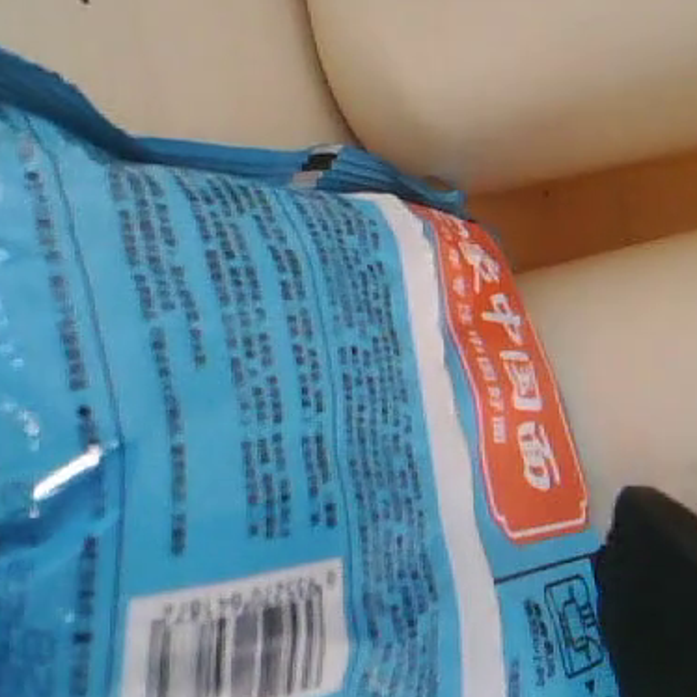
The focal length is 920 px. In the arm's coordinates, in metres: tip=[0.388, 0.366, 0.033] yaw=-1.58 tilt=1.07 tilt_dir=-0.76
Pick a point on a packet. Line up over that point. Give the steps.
Packet: at (273, 433)
Going straight down, the gripper lands at: (300, 544)
Error right in the picture ≈ -0.005 m
Error up in the picture ≈ 0.014 m
Picture right, in the arm's axes = (cos(yaw), sin(yaw)) = (cos(-1.58), sin(-1.58)) = (-0.009, -1.000)
Picture up, in the arm's axes = (-sin(yaw), cos(yaw)) = (1.000, -0.009)
Move = error right × picture right + error up × picture up = -0.005 × (-0.009, -1.000) + 0.014 × (1.000, -0.009) = (0.014, 0.005) m
New position = tip + move = (0.388, 0.366) + (0.014, 0.005) = (0.402, 0.371) m
Distance to move = √(0.014² + 0.005²) = 0.015 m
Lined up to begin with (within 0.02 m)? 0.015 < 0.02, so yes
